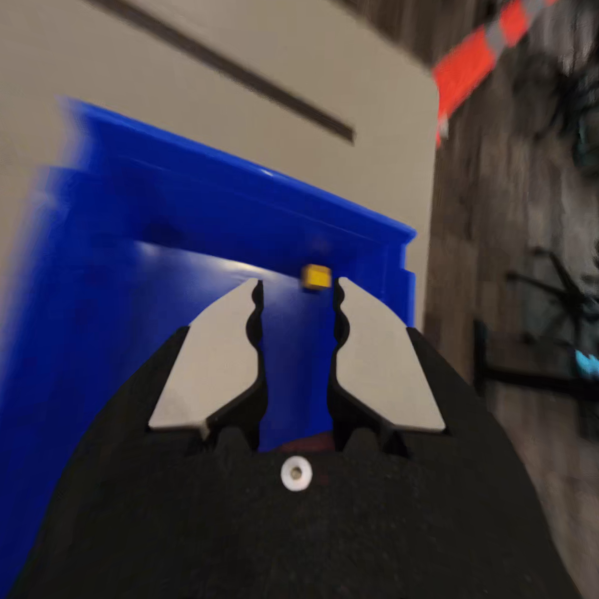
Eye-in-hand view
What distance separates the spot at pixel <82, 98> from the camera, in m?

0.206 metres

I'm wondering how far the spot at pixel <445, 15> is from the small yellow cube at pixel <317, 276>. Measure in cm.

250.6 centimetres

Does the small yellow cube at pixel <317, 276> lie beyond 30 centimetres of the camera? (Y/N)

N

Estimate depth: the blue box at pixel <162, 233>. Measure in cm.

21.8 centimetres

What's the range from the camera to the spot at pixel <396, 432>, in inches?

2.4 inches

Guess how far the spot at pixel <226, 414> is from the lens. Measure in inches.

2.5 inches

